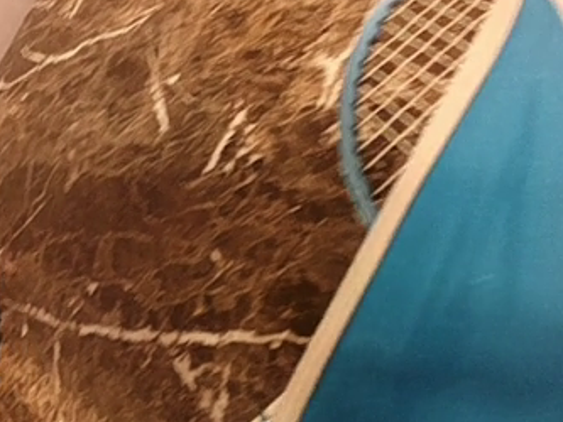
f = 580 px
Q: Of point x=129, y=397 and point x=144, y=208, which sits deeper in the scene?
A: Point x=144, y=208 sits farther back.
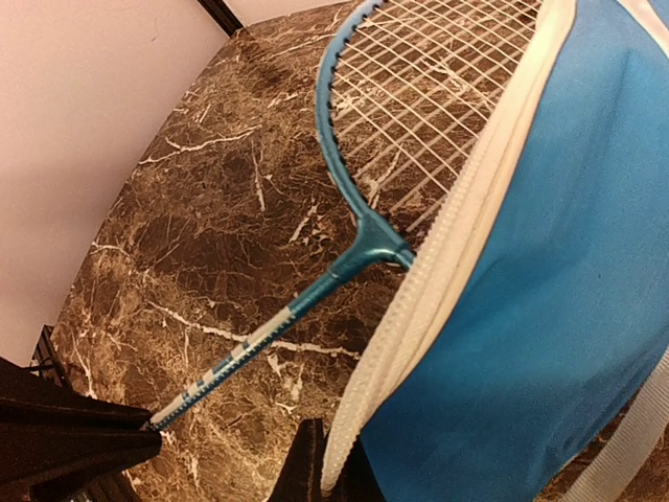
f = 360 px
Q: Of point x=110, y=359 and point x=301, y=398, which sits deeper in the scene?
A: Point x=110, y=359 sits farther back.
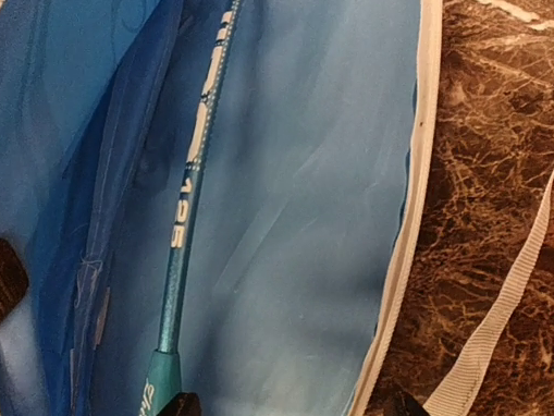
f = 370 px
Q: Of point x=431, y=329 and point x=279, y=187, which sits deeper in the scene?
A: Point x=279, y=187 sits farther back.
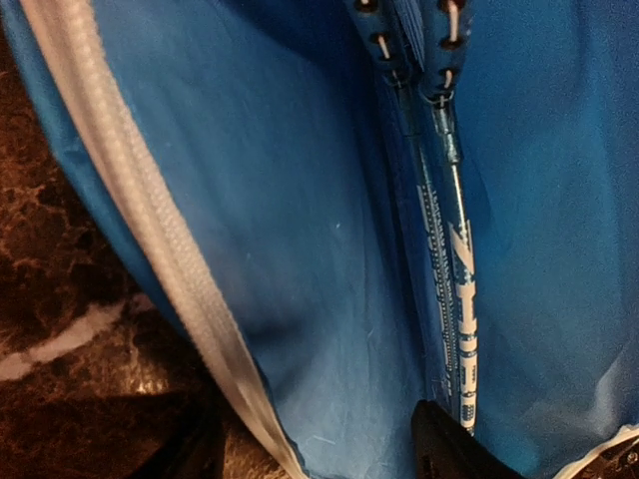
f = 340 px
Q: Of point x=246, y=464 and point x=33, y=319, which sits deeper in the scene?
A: Point x=246, y=464 sits farther back.
